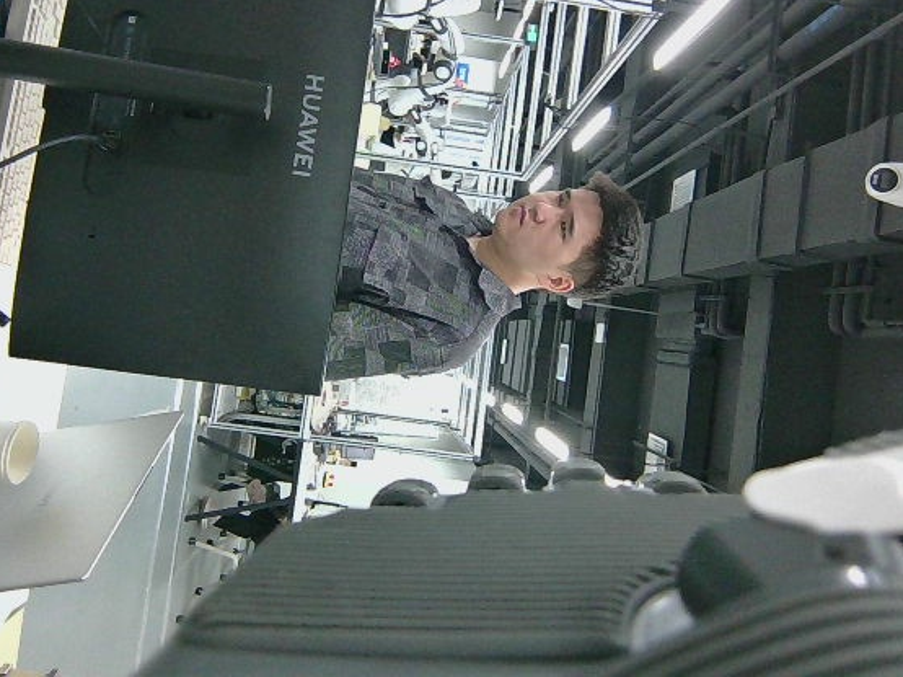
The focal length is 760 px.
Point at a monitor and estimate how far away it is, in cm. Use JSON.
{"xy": [183, 139], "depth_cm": 77.9}
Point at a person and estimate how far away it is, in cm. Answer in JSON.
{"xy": [460, 268], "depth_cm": 129.4}
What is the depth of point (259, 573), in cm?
9.6
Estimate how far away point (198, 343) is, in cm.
77.3
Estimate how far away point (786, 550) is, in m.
0.079
